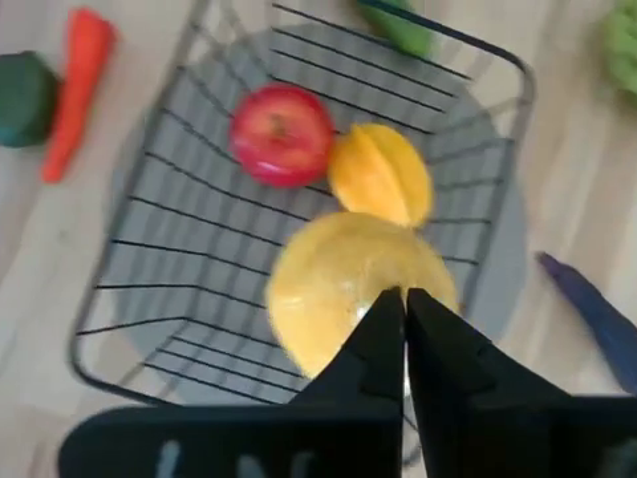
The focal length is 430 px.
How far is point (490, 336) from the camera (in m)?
0.401
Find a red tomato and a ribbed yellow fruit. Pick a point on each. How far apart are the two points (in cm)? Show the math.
Red tomato: pixel (282, 128), depth ≈ 31.5 cm
Ribbed yellow fruit: pixel (378, 177), depth ≈ 33.4 cm
Gap across the image ≈ 8.0 cm
Depth gap = 33.4 - 31.5 = 1.9 cm
Total distance = √(gap across the image² + depth gap²) = √(8.0² + 1.9²) = 8.2 cm
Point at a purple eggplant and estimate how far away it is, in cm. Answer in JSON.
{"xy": [636, 364], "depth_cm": 38.1}
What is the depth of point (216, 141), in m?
0.382
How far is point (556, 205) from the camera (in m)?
0.415
